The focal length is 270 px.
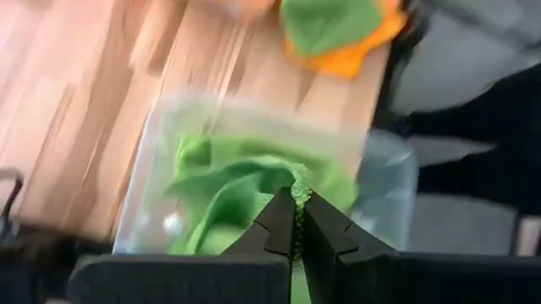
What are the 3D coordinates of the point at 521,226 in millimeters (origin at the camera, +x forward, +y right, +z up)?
(1444, 1326, -384)

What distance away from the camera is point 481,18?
64.04 inches

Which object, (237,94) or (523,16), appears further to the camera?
(523,16)

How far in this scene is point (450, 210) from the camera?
1364mm

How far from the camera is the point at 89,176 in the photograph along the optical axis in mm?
341

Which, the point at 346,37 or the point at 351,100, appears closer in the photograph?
the point at 346,37

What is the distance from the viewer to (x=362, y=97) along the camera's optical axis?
0.44m

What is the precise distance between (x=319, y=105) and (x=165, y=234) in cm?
28.7

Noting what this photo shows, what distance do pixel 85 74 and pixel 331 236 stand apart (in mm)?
394

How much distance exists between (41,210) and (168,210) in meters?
0.15

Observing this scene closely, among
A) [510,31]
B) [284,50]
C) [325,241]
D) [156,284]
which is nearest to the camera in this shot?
[156,284]

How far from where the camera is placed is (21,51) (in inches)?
12.94

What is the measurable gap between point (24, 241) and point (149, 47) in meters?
0.27

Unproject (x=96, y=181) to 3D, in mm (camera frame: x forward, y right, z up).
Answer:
(343, -222, -33)

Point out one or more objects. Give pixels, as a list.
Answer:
- clear bin (153,152)
- green towel (246,190)

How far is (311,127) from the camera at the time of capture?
0.41 m

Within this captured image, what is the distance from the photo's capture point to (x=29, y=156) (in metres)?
0.33

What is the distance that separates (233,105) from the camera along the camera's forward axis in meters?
0.39
